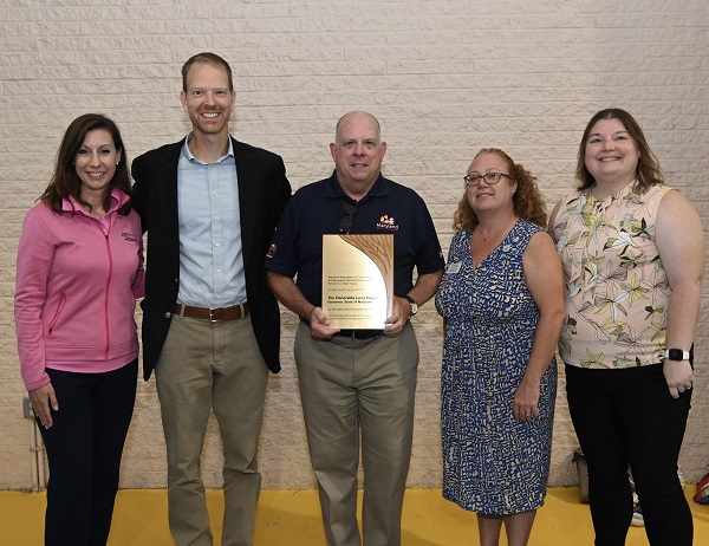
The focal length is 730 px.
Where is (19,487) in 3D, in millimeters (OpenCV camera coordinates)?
(-1790, 1146, 3896)

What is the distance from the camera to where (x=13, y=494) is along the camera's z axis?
151 inches

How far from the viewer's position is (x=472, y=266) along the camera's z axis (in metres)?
2.52

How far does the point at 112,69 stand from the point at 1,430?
199 centimetres

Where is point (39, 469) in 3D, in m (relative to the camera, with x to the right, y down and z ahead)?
(-1.67, 1.04, 3.86)

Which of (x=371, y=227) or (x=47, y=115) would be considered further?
(x=47, y=115)

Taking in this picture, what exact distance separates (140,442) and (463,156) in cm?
229

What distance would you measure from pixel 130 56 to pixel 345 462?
2.30 m

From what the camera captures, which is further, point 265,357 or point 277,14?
point 277,14

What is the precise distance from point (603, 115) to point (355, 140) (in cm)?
84

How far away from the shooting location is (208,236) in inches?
104

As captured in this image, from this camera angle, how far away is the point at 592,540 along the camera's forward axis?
10.8 ft

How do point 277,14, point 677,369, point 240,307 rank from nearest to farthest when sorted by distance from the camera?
point 677,369, point 240,307, point 277,14

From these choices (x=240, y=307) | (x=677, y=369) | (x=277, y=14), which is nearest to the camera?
(x=677, y=369)

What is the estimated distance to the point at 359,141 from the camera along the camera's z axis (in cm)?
257

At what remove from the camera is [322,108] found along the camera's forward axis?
12.2 ft

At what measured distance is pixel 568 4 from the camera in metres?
3.64

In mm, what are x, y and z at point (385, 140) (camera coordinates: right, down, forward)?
(161, -683, 3748)

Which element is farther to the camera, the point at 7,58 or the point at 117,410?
the point at 7,58

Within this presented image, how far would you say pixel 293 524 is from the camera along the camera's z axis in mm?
3531

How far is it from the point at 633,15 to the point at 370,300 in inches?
87.2

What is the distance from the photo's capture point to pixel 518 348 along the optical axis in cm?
248

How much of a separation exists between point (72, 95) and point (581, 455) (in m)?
3.18
